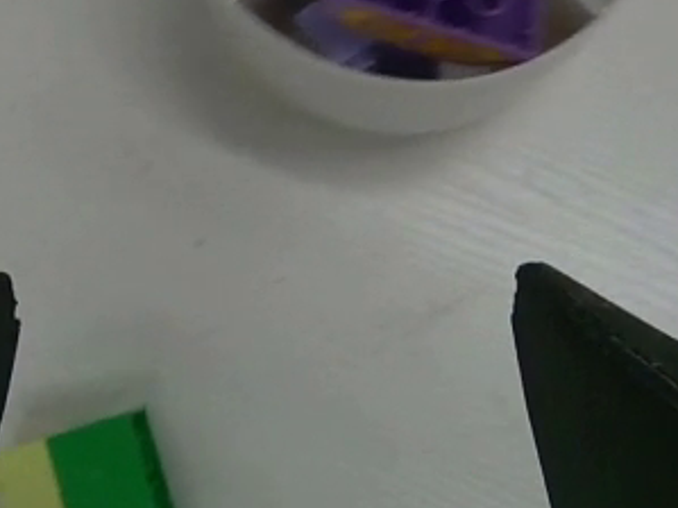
depth from camera for the spot at (325, 400)
In cm, please.
32.7 cm
Camera-wise, the spot at (670, 432) or the spot at (193, 325), which is closer?
the spot at (670, 432)
How far does the spot at (35, 225) lie from the point of view of this shot (cm)?
32.9 cm
